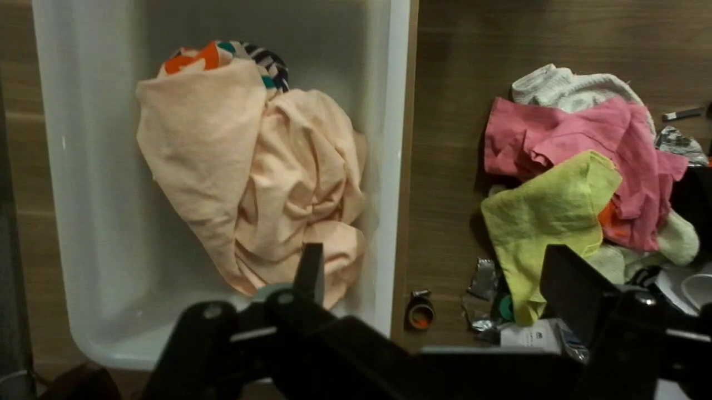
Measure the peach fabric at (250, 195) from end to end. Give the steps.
Actual span ~ 22.5 cm
Opposite edges: (250, 294), (251, 60)
Span in pixels = sqrt((251 - 250)**2 + (294 - 60)**2) = 234 px
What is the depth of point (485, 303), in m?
0.726
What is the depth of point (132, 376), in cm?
77.8
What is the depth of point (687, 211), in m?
0.592
